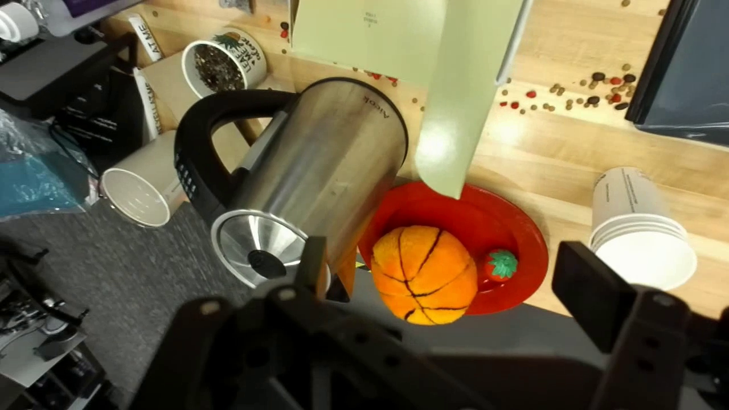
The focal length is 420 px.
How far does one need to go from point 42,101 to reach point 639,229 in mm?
604

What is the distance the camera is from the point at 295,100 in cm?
48.4

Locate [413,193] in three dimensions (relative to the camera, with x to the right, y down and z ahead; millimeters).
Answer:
(62, -15, 533)

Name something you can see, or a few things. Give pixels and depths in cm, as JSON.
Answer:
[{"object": "orange pumpkin", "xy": [425, 277], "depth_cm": 52.0}, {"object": "red plate", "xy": [512, 228], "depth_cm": 52.6}]

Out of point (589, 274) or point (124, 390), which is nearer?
point (589, 274)

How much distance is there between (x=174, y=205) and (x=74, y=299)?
12.627 ft

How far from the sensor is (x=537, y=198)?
50.3 cm

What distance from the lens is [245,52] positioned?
0.462 meters

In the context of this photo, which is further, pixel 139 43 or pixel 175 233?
pixel 175 233

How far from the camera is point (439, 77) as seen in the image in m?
0.163

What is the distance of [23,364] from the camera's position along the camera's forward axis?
3.501 meters

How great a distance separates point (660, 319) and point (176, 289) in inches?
126.14

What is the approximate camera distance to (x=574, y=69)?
40.2 cm

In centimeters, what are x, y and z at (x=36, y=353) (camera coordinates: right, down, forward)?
(-283.1, 128.0, 359.7)

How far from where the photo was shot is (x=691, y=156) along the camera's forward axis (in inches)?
16.51

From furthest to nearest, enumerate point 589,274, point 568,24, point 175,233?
point 175,233, point 568,24, point 589,274

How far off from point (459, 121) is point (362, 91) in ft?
1.019

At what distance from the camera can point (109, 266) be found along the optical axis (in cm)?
301.6
